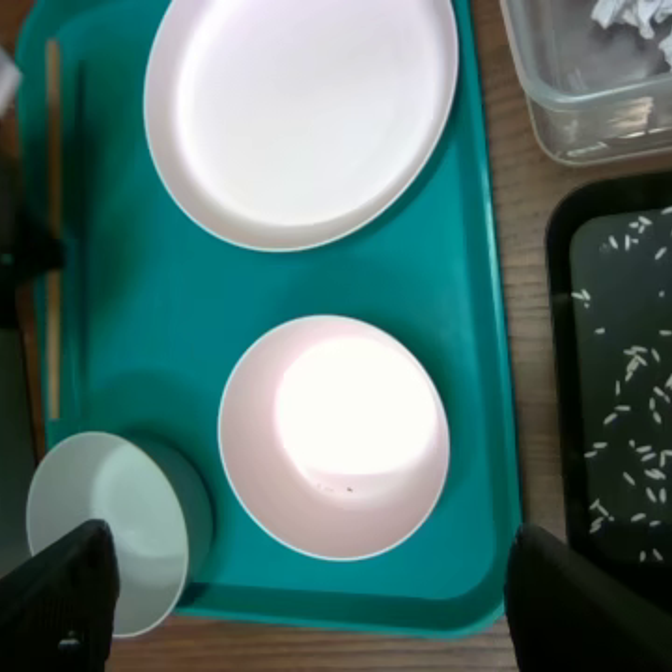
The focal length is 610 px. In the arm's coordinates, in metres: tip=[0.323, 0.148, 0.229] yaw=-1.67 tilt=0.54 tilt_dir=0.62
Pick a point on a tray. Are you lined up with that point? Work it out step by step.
Tray: pixel (174, 297)
Where the gripper would land: (477, 390)
Gap right in the image ~ -0.188 m
Gap up in the image ~ 0.049 m
Image right, in the arm's axes = (cos(yaw), sin(yaw)) = (cos(-1.67), sin(-1.67)) = (-0.099, -0.995)
Image up, in the arm's axes = (-sin(yaw), cos(yaw)) = (0.995, -0.099)
Move = gap right * image right + gap up * image up = -0.188 * (-0.099, -0.995) + 0.049 * (0.995, -0.099) = (0.067, 0.182) m
Target = tip + move = (0.323, 0.148) + (0.067, 0.182) = (0.390, 0.330) m
Length of the move = sqrt(0.067**2 + 0.182**2) = 0.194 m
Lined up (within 0.02 m)? 0.194 >= 0.02, so no
